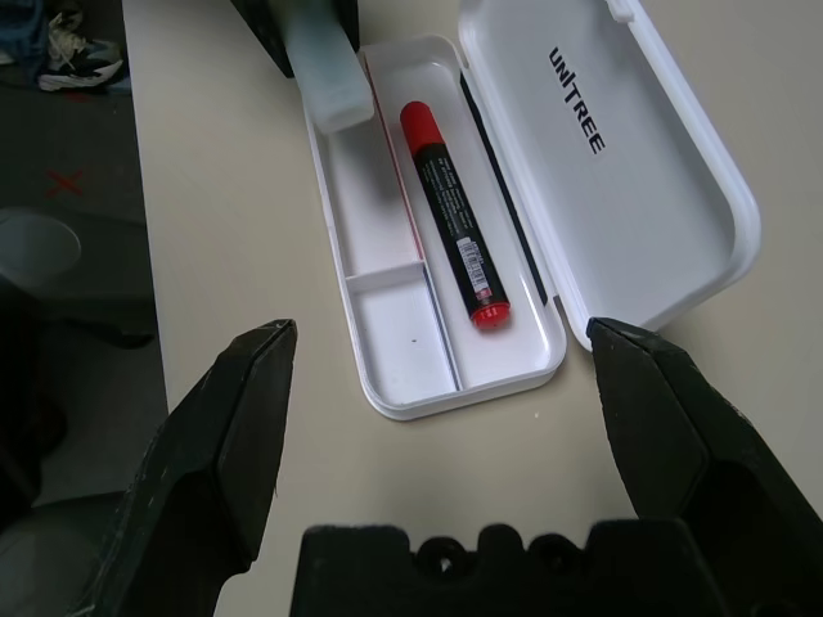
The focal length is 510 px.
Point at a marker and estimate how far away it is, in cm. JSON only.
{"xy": [472, 266], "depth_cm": 22.1}
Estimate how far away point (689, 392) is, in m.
0.086
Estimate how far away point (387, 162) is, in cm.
25.6
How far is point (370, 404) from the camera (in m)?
0.216
